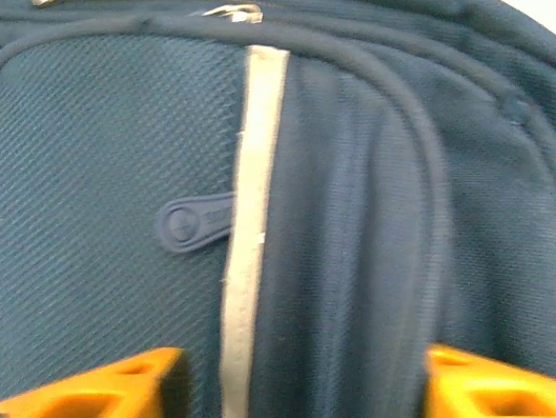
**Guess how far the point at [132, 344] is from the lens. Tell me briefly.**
Roughly 0.098 metres from the viewpoint.

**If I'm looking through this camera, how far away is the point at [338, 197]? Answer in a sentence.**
I'd estimate 0.089 metres.

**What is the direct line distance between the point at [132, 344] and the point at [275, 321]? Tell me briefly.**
Best guess: 0.036 metres.

